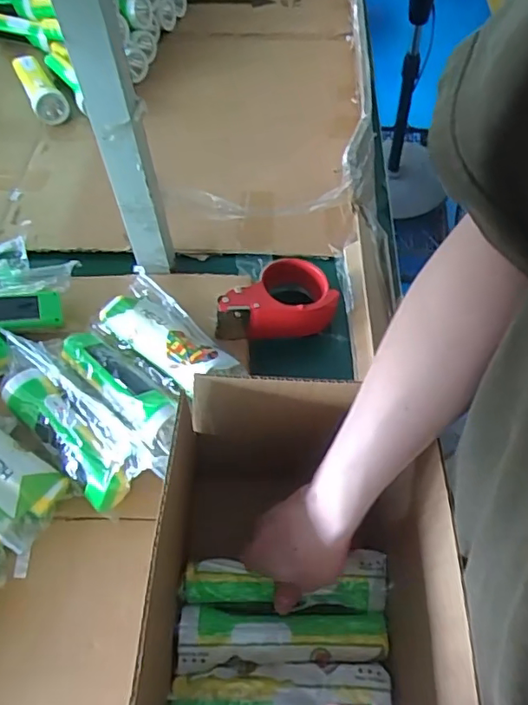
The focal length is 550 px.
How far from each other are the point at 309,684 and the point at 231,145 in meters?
0.796

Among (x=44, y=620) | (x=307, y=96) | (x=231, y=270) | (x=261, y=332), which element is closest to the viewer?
(x=44, y=620)

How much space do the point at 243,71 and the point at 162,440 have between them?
0.739 m

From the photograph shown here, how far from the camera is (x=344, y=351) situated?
658mm

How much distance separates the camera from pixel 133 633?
48.5 centimetres

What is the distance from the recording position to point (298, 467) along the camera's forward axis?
521 mm

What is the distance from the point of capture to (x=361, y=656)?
1.419 feet

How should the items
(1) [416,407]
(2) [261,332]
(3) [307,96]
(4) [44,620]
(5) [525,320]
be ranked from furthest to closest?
(3) [307,96]
(2) [261,332]
(4) [44,620]
(1) [416,407]
(5) [525,320]

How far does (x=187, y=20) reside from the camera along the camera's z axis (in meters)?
1.055

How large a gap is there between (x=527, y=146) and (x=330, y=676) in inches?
15.31

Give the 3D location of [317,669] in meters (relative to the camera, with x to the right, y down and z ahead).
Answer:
(0.042, 0.245, 0.424)

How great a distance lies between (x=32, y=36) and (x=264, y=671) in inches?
42.33

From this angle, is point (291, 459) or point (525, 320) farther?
point (291, 459)

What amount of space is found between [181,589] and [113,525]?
0.401ft

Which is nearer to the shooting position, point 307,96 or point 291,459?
point 291,459

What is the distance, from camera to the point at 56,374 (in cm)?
56.5

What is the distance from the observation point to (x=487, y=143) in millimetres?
247

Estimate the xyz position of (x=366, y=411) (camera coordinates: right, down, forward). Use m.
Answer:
(0.066, 0.038, 0.352)

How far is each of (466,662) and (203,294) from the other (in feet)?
1.529

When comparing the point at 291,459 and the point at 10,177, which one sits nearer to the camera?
the point at 291,459

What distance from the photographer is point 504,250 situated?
0.280 metres

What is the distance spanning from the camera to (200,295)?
663mm

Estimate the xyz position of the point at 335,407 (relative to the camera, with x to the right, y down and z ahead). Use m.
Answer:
(0.056, 0.043, 0.429)
